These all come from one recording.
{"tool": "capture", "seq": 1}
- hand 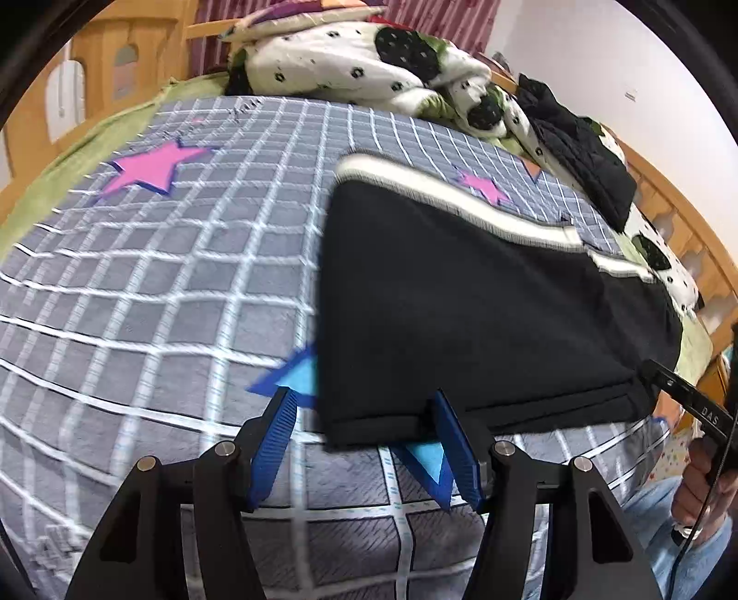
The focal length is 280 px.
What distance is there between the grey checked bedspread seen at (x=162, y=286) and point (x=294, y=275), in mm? Approximately 92 mm.
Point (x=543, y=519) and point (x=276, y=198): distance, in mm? Approximately 312 mm.
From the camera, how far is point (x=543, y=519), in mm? Approximately 104 mm.
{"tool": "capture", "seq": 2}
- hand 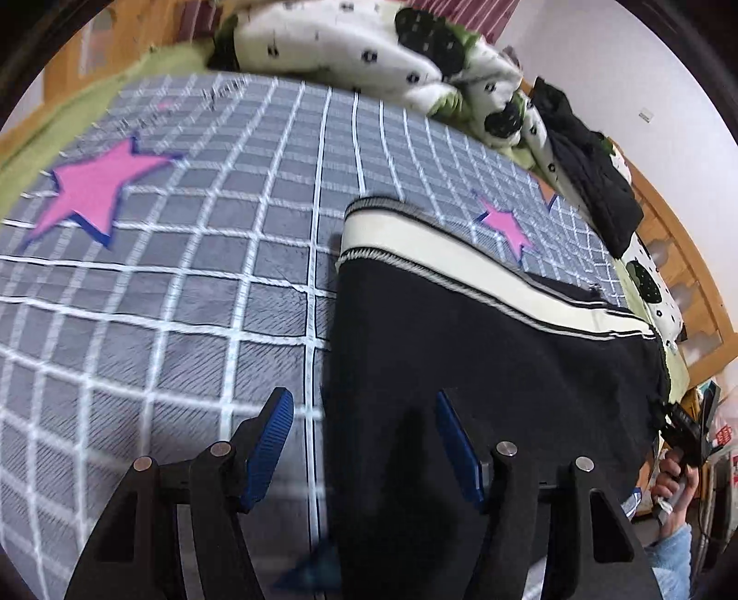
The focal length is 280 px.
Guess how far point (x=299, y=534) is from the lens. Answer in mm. Approximately 101 mm.
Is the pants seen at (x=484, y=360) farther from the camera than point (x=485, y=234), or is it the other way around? Point (x=485, y=234).
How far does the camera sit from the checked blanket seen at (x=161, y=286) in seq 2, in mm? Approximately 136 mm.
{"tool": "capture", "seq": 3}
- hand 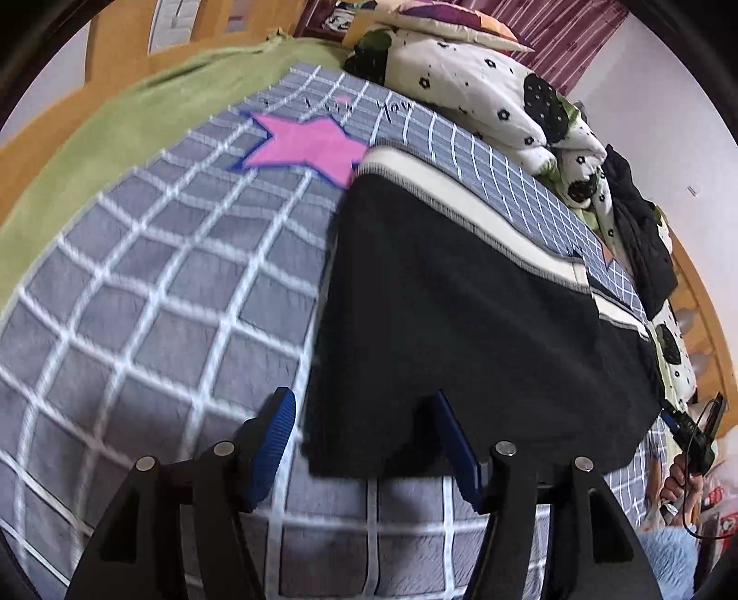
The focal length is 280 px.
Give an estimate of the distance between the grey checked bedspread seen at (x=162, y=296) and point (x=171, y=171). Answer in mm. Approximately 111 mm.
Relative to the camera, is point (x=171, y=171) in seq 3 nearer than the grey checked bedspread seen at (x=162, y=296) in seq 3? No.
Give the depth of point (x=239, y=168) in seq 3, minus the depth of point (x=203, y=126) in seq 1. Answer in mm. -148 mm.
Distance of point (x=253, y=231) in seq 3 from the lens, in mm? Approximately 157 mm.
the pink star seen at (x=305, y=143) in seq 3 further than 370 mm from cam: No.
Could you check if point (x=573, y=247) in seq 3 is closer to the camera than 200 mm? No.
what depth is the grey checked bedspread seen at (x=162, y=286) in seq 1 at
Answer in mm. Approximately 152 mm.
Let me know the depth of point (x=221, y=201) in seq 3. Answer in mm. Approximately 158 mm.
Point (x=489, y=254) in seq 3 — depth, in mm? Approximately 214 mm.
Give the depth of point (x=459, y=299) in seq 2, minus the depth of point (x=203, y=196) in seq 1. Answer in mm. -43 mm.
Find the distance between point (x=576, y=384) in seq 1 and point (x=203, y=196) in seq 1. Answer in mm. Approximately 350 mm.
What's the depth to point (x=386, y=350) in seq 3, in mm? Approximately 136 mm.
